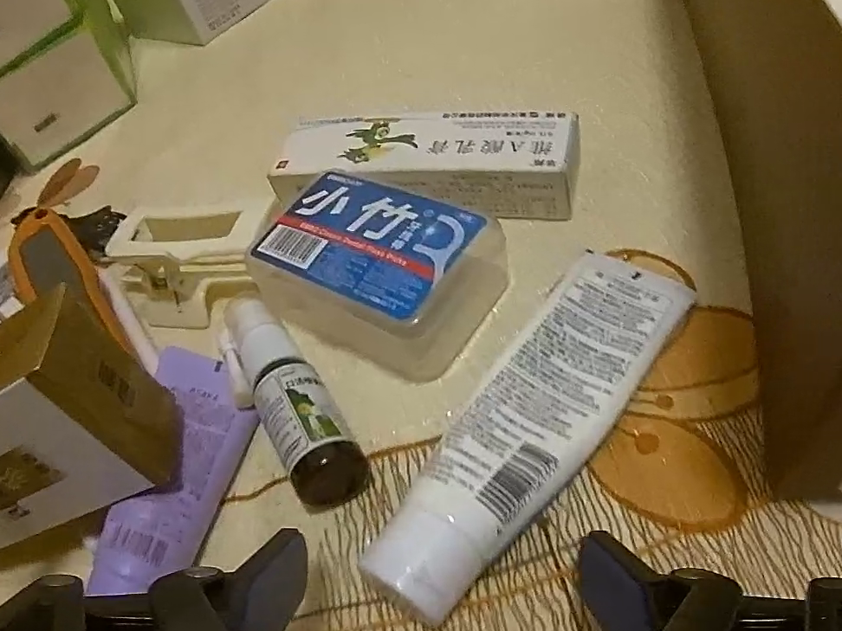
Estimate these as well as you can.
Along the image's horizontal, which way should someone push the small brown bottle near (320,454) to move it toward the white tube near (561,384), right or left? Right.
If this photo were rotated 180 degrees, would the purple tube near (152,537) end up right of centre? Yes.
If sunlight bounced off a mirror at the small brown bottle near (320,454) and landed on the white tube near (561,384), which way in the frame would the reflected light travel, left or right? Right.
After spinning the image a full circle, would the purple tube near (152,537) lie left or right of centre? Left.
